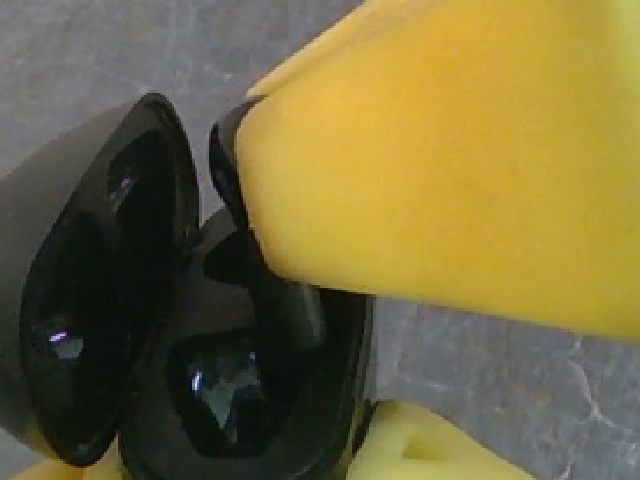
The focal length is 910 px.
(1) I need to know: is the point at (119, 133) nearer the camera than the point at (488, 432) is? Return JSON.
Solution: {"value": true}
(2) Depth reading at the point at (425, 33)? Answer in meters. Return JSON.
Solution: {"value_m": 0.070}
(3) How far does the point at (128, 367) lie from the point of view of this shot? Answer in meters. Return JSON.
Solution: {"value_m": 0.086}
(4) Give the depth of the point at (342, 478) relative to the camera. Answer in meters. Return JSON.
Solution: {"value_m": 0.078}
(5) Give the depth of the point at (406, 119) relative to the camera. Answer in meters. Return JSON.
Solution: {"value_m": 0.072}
(6) Could you estimate how far the point at (80, 182) is from the camera? Answer in meters. Return JSON.
Solution: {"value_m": 0.082}
(7) How far from the point at (342, 478) is the point at (128, 367)? Answer in meters. Return JSON.
Solution: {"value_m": 0.023}
